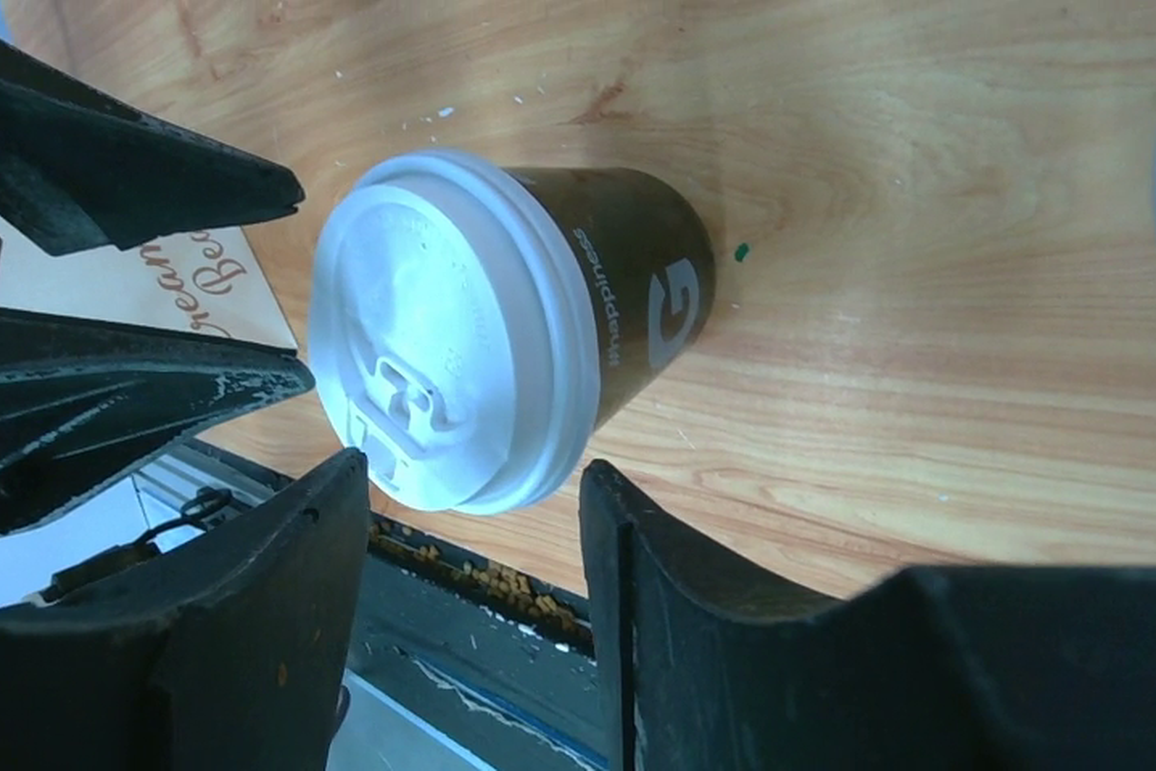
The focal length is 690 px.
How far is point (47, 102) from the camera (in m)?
0.154
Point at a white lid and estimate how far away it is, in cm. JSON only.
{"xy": [458, 391], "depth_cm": 15.4}
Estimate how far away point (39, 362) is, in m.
0.129
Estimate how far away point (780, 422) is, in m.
0.218
